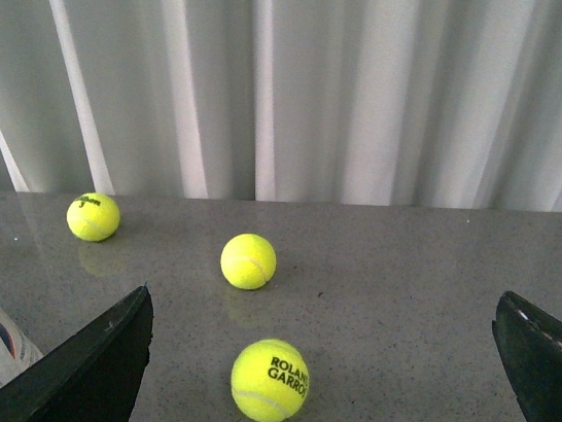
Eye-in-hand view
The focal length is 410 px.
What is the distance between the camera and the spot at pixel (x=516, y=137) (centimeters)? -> About 67.9 cm
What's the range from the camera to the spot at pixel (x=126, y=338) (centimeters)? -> About 8.4 cm
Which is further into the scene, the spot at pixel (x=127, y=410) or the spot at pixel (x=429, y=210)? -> The spot at pixel (x=429, y=210)
